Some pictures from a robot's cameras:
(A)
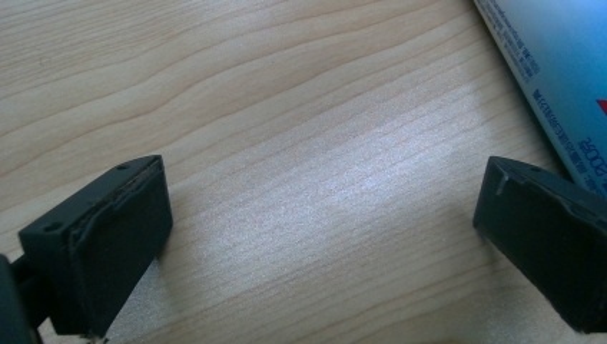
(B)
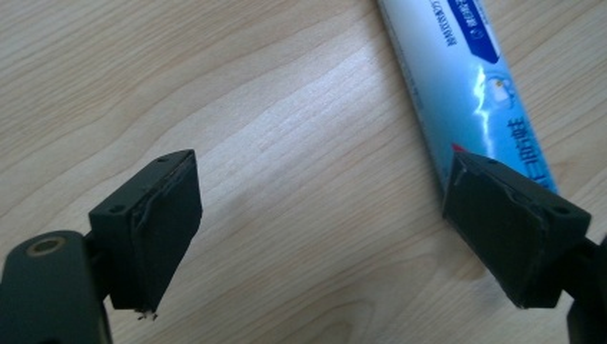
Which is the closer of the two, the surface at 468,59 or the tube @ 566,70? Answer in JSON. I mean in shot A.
{"answer": "tube @ 566,70"}
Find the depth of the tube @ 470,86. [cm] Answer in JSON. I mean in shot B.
{"answer_cm": 11.9}
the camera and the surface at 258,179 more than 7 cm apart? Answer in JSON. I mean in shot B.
{"answer": true}
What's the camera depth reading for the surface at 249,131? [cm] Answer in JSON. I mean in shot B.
{"answer_cm": 14.7}
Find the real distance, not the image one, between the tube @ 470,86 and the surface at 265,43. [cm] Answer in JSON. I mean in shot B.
{"answer_cm": 9.4}
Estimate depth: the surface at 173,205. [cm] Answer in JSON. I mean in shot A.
{"answer_cm": 10.0}
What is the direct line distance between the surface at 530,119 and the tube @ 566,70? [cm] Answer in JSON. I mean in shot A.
{"answer_cm": 2.4}
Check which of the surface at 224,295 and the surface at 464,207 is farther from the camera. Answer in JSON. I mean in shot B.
{"answer": "surface at 224,295"}
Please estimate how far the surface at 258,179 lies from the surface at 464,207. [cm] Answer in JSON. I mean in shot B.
{"answer_cm": 8.7}
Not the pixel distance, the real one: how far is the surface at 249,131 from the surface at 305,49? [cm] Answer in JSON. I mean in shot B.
{"answer_cm": 4.9}
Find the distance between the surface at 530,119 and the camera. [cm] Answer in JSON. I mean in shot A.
{"answer_cm": 11.4}
